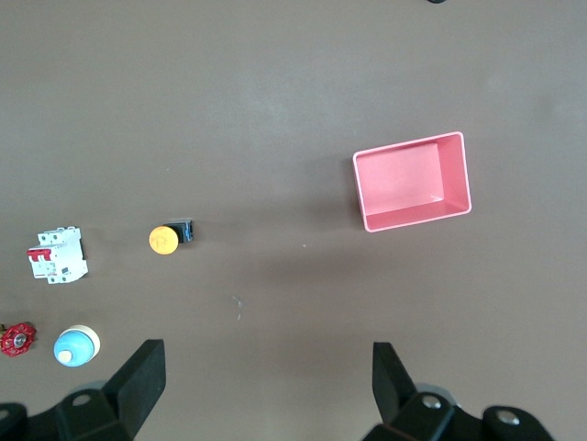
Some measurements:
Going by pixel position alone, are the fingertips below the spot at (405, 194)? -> yes
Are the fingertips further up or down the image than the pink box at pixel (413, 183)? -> down
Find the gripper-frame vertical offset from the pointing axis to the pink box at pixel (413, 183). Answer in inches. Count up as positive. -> 2.9
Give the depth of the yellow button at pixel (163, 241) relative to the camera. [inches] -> 18.7
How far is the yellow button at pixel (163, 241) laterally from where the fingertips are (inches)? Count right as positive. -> -6.4
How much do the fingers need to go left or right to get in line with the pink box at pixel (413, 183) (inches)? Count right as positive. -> 7.5
